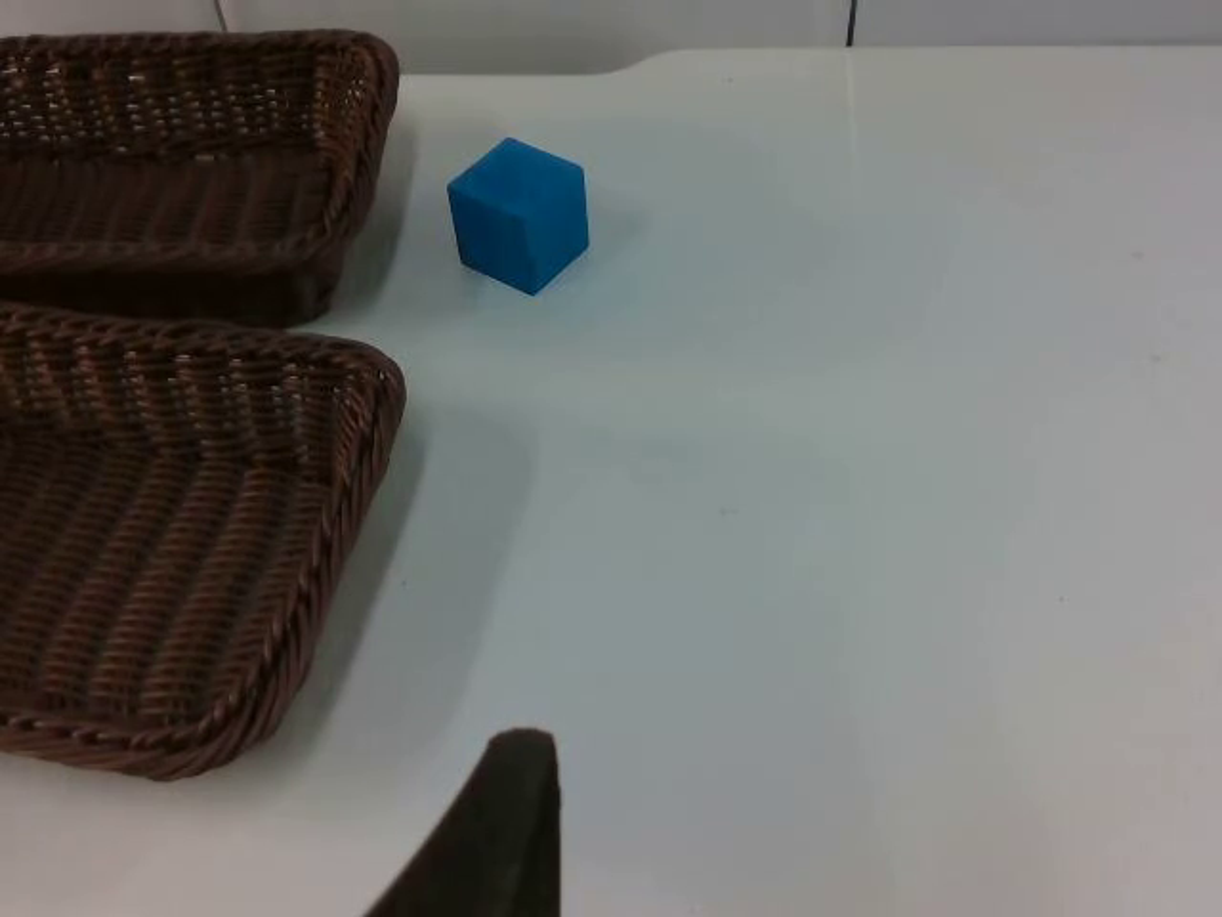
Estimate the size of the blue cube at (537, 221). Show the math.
True size ~ 7.6 cm
Endpoints: (450, 185), (587, 243)
Apparent size = sqrt((587 - 450)**2 + (243 - 185)**2) = 149 px
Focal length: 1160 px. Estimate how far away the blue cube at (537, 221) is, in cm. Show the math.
Distance = focal length * true size / apparent size = 1160 * 7.6 / 149 = 59.2 cm
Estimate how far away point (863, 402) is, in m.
0.527
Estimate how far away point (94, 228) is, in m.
0.615
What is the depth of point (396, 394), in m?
0.458
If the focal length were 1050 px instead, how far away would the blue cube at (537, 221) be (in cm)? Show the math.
Distance = focal length * true size / apparent size = 1050 * 7.6 / 149 = 53.6 cm
